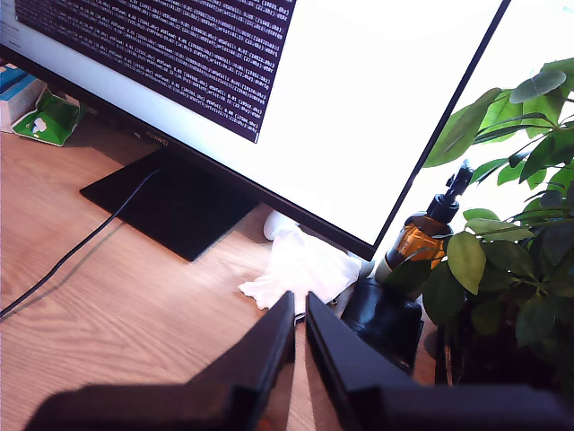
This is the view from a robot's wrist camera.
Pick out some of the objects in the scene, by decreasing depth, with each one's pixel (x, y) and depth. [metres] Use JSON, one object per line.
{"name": "green packet", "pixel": [54, 118], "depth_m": 0.629}
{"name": "amber spray bottle", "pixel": [422, 235], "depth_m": 0.483}
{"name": "white tissue", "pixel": [300, 263], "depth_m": 0.476}
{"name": "green potted plant", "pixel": [500, 296], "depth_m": 0.382}
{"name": "computer monitor", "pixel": [326, 114], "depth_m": 0.374}

